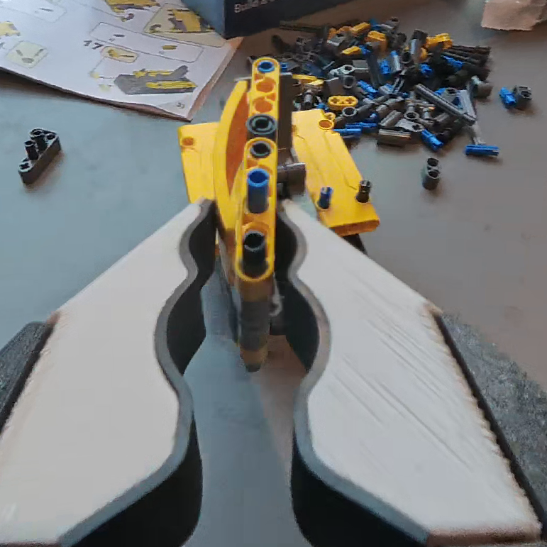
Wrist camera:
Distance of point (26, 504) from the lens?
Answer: That's 0.066 m.
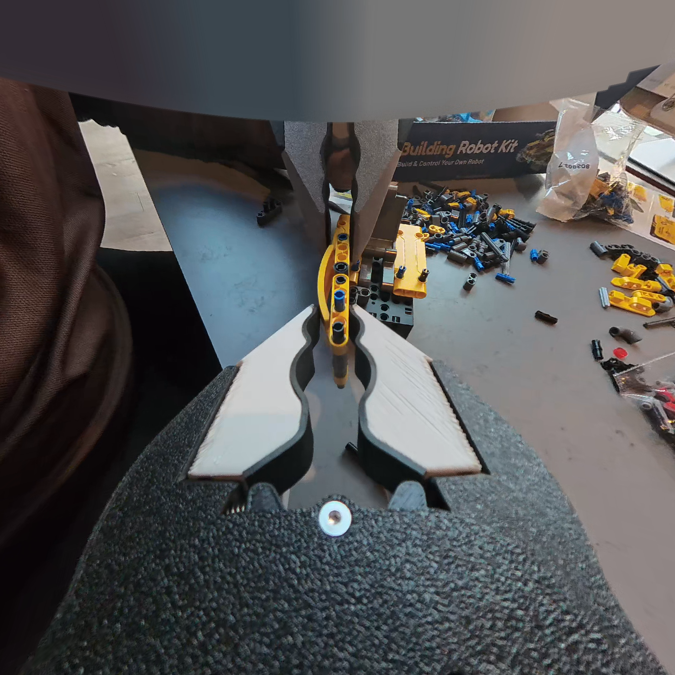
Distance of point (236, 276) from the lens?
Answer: That's 0.230 m.
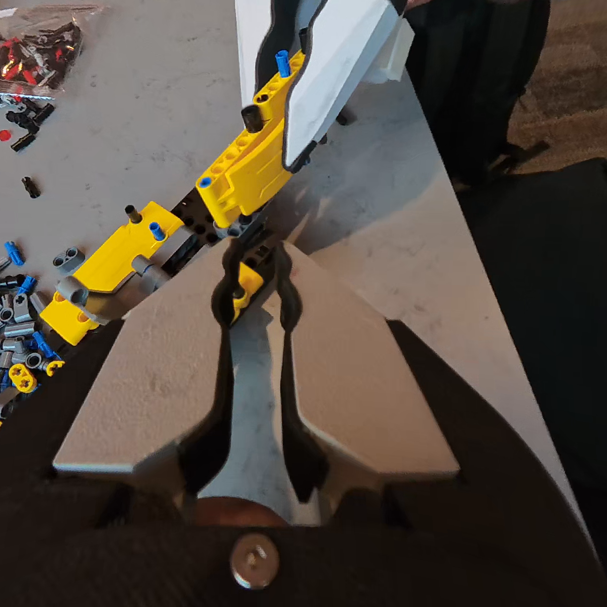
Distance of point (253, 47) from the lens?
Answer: That's 0.154 m.
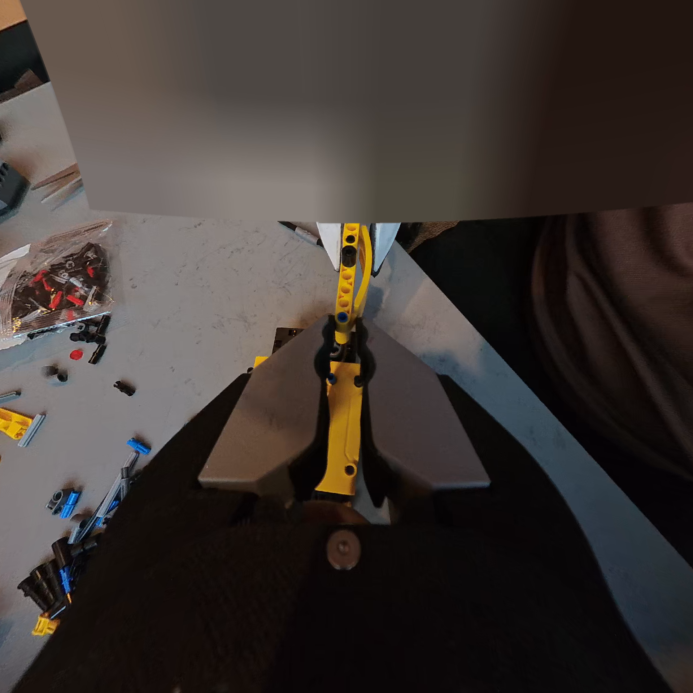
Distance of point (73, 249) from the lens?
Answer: That's 0.259 m.
